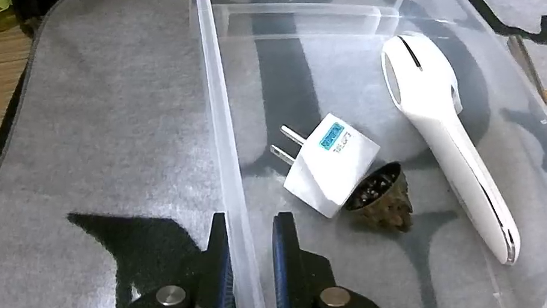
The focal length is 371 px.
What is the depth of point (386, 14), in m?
0.26
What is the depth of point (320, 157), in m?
0.15
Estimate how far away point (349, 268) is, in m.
0.16
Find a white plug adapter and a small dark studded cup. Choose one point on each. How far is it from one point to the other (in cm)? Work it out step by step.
White plug adapter: pixel (327, 165), depth: about 15.3 cm
Small dark studded cup: pixel (384, 203), depth: about 15.9 cm
Offset across the image: about 3.4 cm
Depth offset = 15.9 - 15.3 = 0.6 cm
Total distance = sqrt(offset across the image^2 + depth offset^2) = sqrt(3.4^2 + 0.6^2) = 3.5 cm
